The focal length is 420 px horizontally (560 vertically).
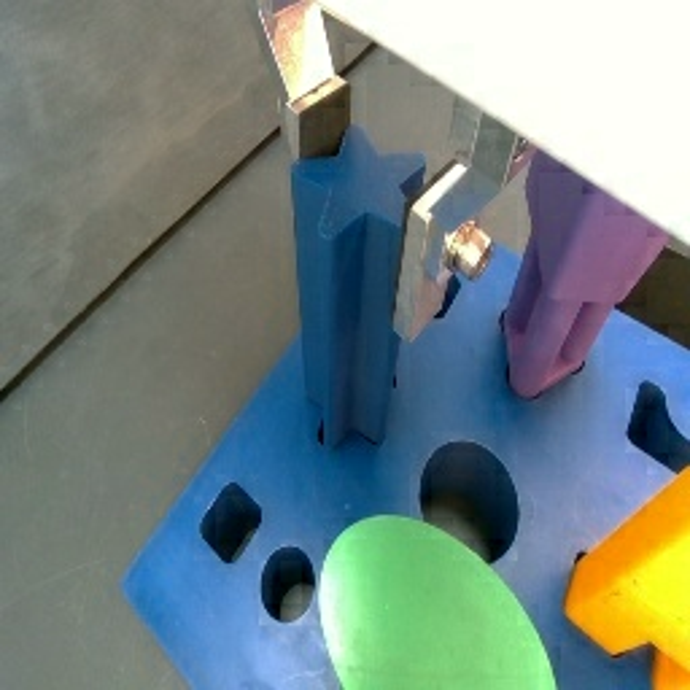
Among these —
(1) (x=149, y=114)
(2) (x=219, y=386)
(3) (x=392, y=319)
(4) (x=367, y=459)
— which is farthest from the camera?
(1) (x=149, y=114)

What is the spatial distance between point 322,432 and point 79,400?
178mm

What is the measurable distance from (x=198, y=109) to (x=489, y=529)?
1.061 ft

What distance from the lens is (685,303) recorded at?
9.74 inches

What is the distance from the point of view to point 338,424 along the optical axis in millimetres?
192

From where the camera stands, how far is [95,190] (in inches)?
12.20

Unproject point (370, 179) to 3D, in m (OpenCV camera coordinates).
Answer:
(0.011, -0.041, 0.137)

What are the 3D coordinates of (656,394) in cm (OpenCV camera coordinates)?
(15.9, 1.8, 20.8)

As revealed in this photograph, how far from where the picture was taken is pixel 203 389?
0.278 m

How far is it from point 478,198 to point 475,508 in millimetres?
154

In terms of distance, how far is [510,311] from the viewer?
214 millimetres

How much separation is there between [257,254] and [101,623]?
0.207 m

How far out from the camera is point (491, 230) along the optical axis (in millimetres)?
330

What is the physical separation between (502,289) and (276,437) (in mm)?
140

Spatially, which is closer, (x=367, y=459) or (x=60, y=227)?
(x=367, y=459)

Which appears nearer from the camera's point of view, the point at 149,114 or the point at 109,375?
the point at 109,375

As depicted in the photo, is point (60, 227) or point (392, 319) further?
point (60, 227)

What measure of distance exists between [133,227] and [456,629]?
32.6 cm

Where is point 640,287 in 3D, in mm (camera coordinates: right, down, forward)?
(190, -29, 261)

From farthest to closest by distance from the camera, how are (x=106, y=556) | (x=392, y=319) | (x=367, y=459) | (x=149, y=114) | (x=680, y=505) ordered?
1. (x=149, y=114)
2. (x=106, y=556)
3. (x=367, y=459)
4. (x=392, y=319)
5. (x=680, y=505)

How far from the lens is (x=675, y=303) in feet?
0.825

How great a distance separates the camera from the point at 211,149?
0.358 metres

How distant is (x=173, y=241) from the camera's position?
0.341 m
